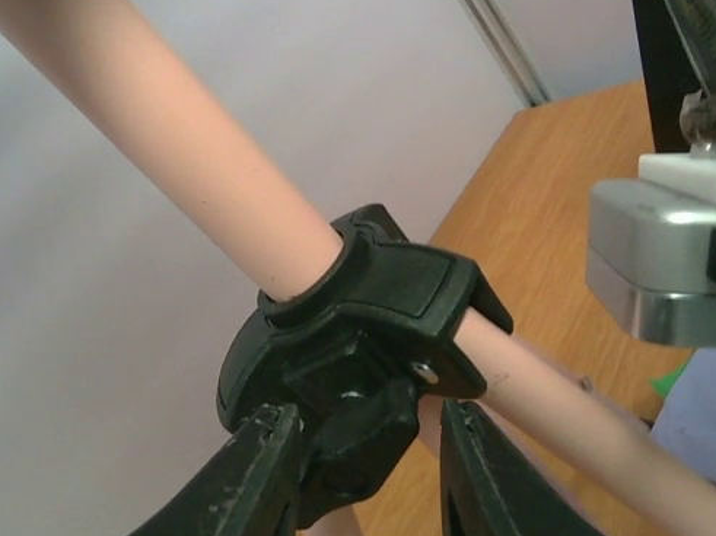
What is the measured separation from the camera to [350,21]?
0.66 m

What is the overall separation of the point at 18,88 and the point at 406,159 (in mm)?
419

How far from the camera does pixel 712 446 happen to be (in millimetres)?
324

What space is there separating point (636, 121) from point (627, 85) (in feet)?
0.30

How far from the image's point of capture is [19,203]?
470mm

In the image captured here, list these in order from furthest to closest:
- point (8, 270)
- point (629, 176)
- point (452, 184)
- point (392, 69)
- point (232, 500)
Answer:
point (452, 184)
point (392, 69)
point (629, 176)
point (8, 270)
point (232, 500)

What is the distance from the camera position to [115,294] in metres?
0.52

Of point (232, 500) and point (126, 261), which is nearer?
point (232, 500)

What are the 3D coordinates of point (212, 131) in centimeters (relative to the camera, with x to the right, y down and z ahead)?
(-2.5, -2.4, 9.8)

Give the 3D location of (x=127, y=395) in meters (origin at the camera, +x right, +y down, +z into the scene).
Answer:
(-0.208, 0.114, 0.524)

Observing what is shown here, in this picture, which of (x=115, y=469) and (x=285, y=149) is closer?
(x=115, y=469)

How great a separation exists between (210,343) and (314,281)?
1.583 feet

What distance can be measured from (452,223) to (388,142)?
13.2cm

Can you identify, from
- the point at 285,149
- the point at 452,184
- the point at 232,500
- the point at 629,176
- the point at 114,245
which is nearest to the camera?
the point at 232,500

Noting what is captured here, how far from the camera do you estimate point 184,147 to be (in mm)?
96

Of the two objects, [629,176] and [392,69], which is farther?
[392,69]

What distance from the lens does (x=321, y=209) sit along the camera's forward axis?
640mm

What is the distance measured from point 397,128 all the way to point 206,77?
0.24m

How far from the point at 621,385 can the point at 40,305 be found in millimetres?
464

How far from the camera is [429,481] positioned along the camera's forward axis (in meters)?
0.46

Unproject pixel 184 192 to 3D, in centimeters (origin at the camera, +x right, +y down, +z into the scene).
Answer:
(-3.0, -1.3, 10.0)

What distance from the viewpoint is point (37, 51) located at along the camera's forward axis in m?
0.09

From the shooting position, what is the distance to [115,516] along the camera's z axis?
52.3cm
